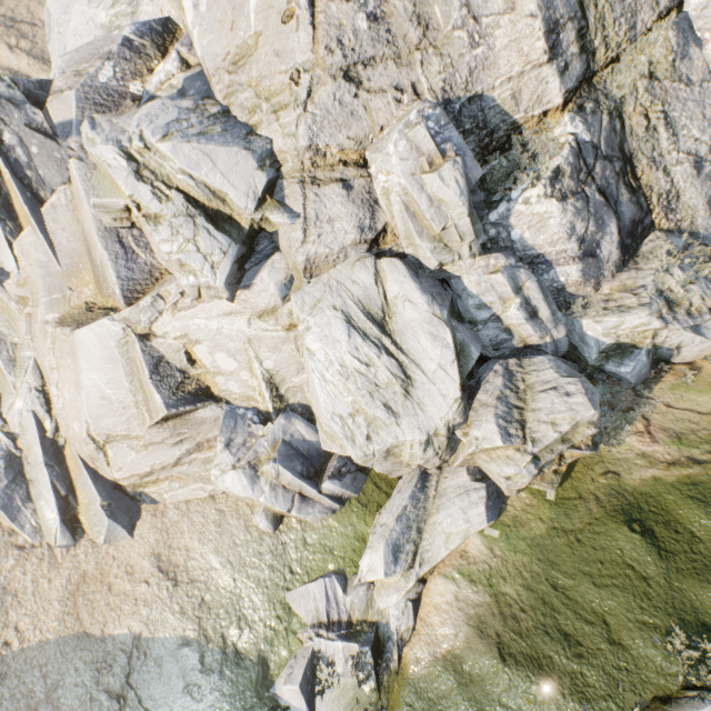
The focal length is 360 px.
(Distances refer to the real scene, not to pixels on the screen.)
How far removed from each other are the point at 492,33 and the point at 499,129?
7.16ft

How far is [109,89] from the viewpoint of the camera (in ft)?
37.5

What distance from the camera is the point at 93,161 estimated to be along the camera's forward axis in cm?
1152

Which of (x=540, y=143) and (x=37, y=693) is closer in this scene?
(x=540, y=143)

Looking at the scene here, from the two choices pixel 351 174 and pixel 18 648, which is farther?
pixel 18 648

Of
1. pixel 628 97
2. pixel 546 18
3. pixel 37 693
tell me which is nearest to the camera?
pixel 546 18

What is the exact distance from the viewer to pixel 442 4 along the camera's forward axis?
30.3ft

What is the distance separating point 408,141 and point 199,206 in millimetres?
6230

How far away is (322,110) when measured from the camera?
9.95 meters

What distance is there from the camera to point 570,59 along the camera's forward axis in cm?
942

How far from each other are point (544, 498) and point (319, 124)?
12.2 meters

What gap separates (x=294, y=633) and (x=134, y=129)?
15746 millimetres

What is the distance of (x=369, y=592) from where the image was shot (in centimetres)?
1070

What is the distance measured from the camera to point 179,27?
1131 centimetres

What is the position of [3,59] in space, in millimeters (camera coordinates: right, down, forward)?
(-19302, -16253, 19516)

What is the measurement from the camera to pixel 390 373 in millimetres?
10211

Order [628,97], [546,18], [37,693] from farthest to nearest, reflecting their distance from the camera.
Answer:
[37,693]
[628,97]
[546,18]

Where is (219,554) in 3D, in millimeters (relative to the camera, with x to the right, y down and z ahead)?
(-4806, 7042, 12555)

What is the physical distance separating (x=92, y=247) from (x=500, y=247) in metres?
13.3

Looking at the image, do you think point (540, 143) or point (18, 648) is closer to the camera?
point (540, 143)

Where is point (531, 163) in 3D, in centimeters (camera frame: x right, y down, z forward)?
(496, -540, 1002)

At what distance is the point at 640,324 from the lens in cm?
969

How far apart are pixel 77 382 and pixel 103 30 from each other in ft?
47.0
